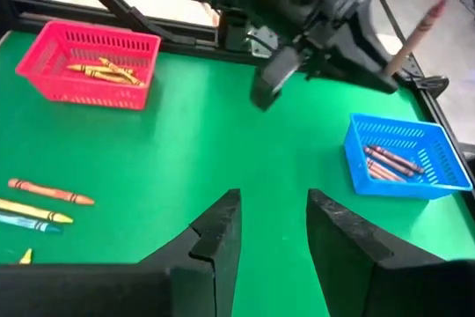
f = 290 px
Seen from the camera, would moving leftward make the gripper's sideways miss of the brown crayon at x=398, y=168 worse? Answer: yes
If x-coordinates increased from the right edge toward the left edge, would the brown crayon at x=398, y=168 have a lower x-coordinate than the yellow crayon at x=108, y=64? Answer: yes
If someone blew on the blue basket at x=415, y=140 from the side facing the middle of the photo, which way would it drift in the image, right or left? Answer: right
